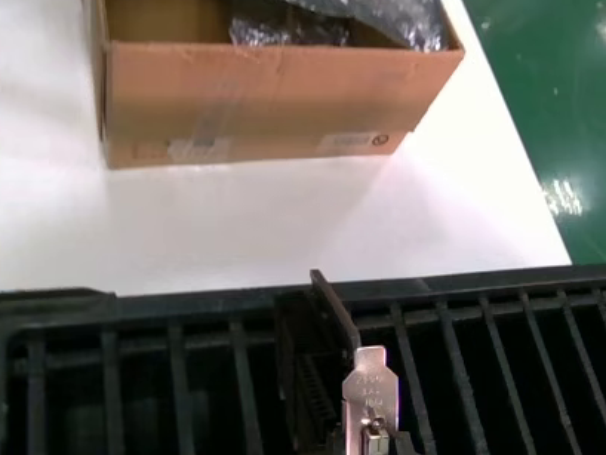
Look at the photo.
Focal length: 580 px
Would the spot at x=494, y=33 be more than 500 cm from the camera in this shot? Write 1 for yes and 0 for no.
0
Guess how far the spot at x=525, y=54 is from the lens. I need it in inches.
79.4 in
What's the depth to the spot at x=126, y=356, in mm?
361 mm
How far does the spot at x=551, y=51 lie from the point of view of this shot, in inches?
81.4 in
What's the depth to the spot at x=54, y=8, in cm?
62.4 cm
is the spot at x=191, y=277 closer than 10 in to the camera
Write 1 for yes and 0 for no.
0
